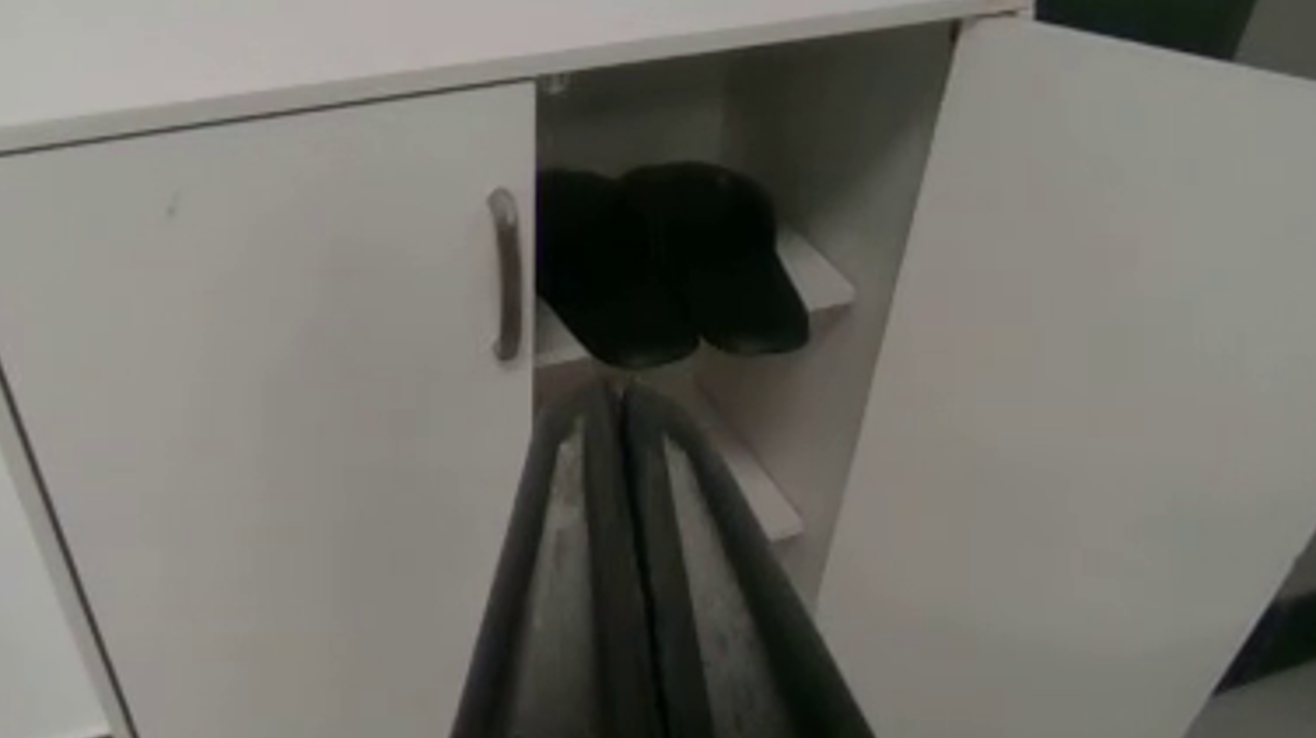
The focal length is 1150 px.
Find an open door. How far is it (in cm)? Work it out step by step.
Location: (1160, 414)
Edges: (902, 271), (1311, 534)
Size in the image = sqrt((1311 - 902)**2 + (534 - 271)**2) = 486 px
Actual size ~ 27.2 cm
Depth = focal length * actual size / size in the image = 1150 * 27.2 / 486 = 64.4 cm
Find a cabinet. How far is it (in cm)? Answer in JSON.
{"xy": [390, 1], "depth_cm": 55.0}
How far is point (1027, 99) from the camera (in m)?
0.60
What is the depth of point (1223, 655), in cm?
72.2
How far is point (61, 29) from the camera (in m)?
0.52
